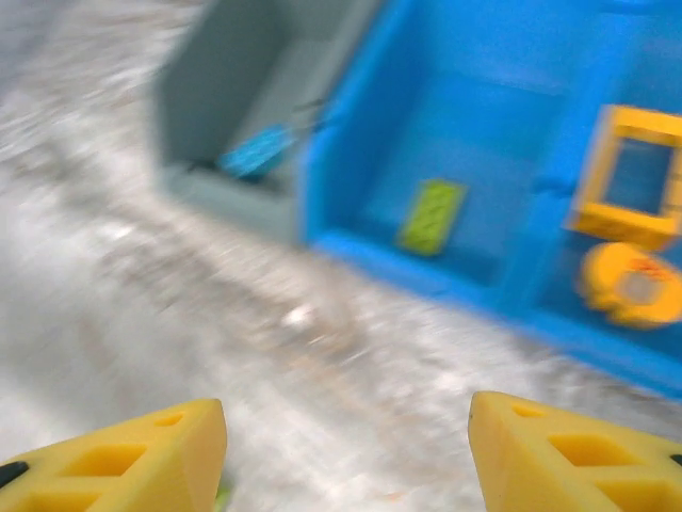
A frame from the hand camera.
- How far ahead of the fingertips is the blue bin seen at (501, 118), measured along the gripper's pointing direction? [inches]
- ~12.6 inches
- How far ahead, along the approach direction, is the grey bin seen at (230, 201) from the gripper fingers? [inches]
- ~10.2 inches
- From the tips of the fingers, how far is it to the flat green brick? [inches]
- ~10.5 inches
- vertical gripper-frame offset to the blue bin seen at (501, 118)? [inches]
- up by 1.0 inches
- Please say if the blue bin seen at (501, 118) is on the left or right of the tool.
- right
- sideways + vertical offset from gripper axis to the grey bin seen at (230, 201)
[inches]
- left by 3.6 inches, down by 1.3 inches
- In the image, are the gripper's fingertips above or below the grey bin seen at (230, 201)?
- below
